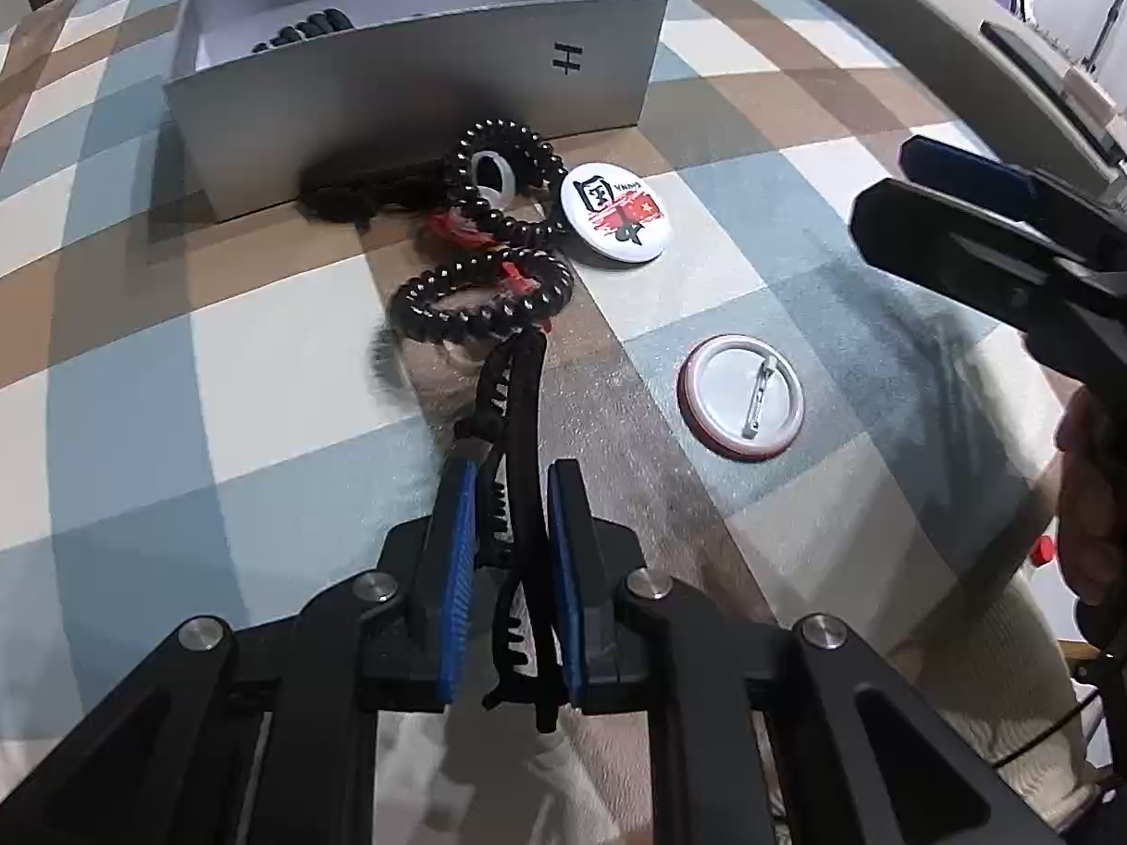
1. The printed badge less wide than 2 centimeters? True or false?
false
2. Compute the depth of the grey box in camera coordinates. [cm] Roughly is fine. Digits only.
18
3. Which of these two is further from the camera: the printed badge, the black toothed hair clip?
printed badge
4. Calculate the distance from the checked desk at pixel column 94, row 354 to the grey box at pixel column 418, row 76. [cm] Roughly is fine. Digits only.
15
